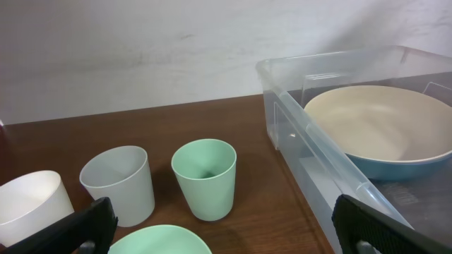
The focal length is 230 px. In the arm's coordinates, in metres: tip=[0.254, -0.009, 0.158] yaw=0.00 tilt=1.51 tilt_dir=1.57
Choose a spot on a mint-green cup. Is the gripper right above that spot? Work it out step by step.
Mint-green cup: at (205, 159)
Spot straight below the gripper: below the picture
Offset right in the picture ≈ -0.039 m
Offset up in the picture ≈ 0.186 m
Picture right, in the arm's axes = (cos(yaw), sin(yaw)) = (cos(0.00), sin(0.00)) = (1.000, 0.000)
Picture up, in the arm's axes = (-sin(yaw), cos(yaw)) = (0.000, 1.000)
Move = offset right · picture right + offset up · picture up = -0.039 · (1.000, 0.000) + 0.186 · (0.000, 1.000) = (-0.039, 0.186) m
New position = tip + move = (0.254, -0.009) + (-0.039, 0.186) = (0.215, 0.177) m
Distance to move = √((-0.039)² + 0.186²) = 0.190 m
Lined up (within 0.02 m)? 0.190 ≥ 0.02, so no
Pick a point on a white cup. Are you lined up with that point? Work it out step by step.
White cup: at (115, 175)
Spot straight below the gripper: below the picture
Offset right in the picture ≈ -0.162 m
Offset up in the picture ≈ 0.172 m
Picture right, in the arm's axes = (cos(yaw), sin(yaw)) = (cos(0.00), sin(0.00)) = (1.000, 0.000)
Picture up, in the arm's axes = (-sin(yaw), cos(yaw)) = (0.000, 1.000)
Move = offset right · picture right + offset up · picture up = -0.162 · (1.000, 0.000) + 0.172 · (0.000, 1.000) = (-0.162, 0.172) m
New position = tip + move = (0.254, -0.009) + (-0.162, 0.172) = (0.092, 0.163) m
Distance to move = √((-0.162)² + 0.172²) = 0.236 m
Lined up (within 0.02 m)? 0.236 ≥ 0.02, so no
